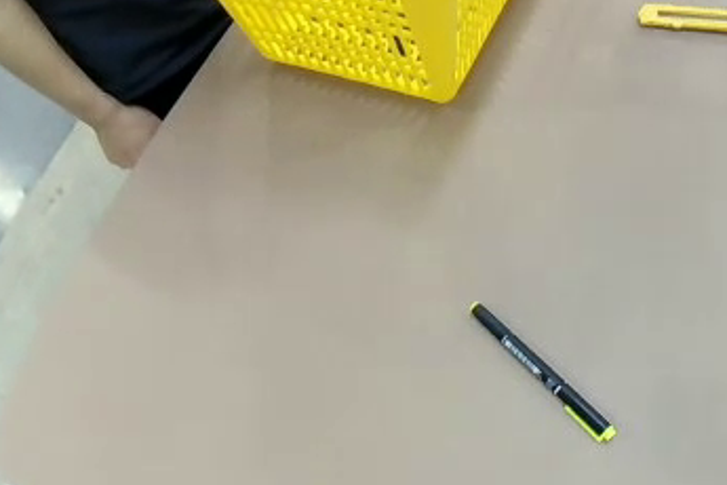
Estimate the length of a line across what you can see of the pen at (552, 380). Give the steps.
Real size: about 13.2 cm
Endpoints: (476, 304), (610, 438)
Size in the image = sqrt((610 - 476)^2 + (438 - 304)^2) = 190 px
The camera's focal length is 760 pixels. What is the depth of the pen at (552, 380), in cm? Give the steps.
Depth = focal length * real size / size in the image = 760 * 13.2 / 190 = 52.8 cm
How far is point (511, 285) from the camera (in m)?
0.549
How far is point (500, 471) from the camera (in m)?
0.493
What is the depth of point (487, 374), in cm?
52.2
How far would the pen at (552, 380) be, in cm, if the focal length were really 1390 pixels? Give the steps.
Depth = focal length * real size / size in the image = 1390 * 13.2 / 190 = 96.6 cm
